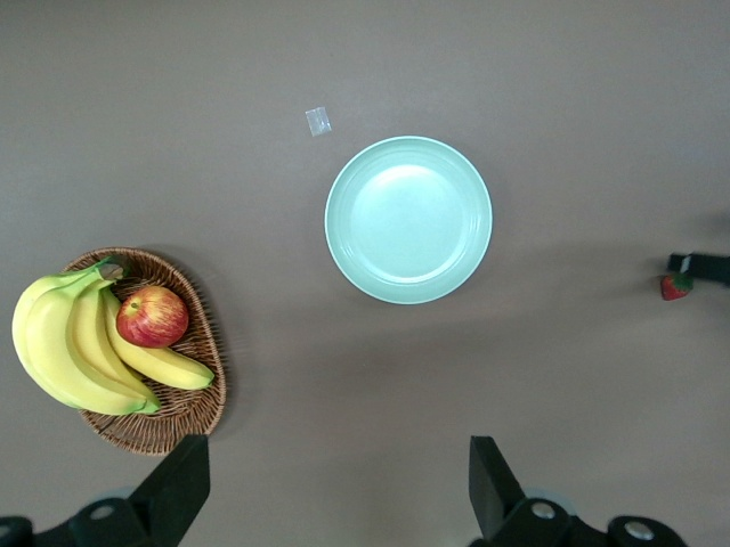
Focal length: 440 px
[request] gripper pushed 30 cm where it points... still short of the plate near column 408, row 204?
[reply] yes
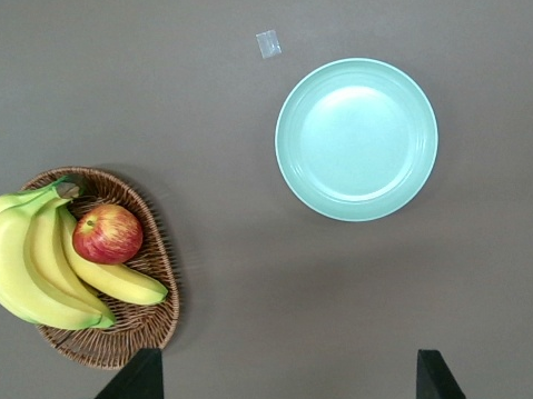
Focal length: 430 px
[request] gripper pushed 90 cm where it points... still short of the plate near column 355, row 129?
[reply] no
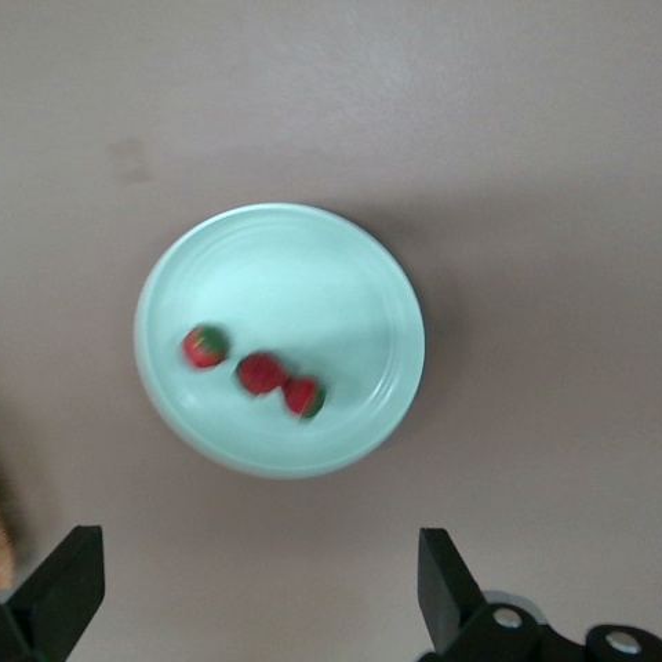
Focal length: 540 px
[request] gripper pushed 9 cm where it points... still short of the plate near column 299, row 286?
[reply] yes
